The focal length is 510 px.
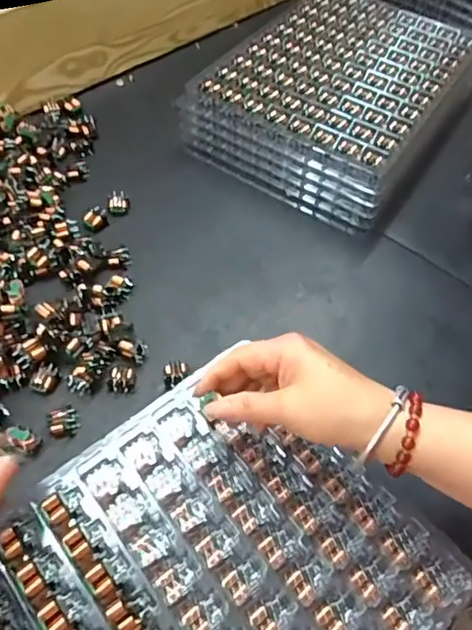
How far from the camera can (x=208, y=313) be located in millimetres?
475

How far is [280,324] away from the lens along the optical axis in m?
0.472

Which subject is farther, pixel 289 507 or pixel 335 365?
pixel 289 507

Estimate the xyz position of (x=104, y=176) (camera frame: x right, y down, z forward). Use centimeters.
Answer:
(-14.6, -15.4, 57.2)

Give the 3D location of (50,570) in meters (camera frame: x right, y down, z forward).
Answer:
(-0.117, 0.161, 0.325)

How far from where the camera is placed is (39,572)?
32.4cm

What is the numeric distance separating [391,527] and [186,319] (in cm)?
24.1

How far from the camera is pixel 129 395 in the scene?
16.81 inches

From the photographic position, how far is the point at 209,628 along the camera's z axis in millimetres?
320

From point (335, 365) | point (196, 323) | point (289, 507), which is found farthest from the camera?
point (196, 323)

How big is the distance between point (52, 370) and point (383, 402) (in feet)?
0.874

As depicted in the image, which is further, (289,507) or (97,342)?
(97,342)

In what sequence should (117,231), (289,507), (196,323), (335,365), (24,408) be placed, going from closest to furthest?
(335,365) → (289,507) → (24,408) → (196,323) → (117,231)

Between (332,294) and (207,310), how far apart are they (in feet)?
0.411

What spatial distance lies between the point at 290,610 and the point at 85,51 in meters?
0.634

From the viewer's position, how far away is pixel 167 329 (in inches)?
18.26

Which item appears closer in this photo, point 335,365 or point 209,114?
point 335,365

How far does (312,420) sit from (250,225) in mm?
283

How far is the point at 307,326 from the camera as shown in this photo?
1.564ft

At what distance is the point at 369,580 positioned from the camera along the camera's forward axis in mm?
336

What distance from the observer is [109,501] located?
359 mm

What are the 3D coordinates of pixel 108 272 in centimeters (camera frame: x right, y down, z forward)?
(-12.3, -4.1, 49.5)

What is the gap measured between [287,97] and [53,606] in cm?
51.1
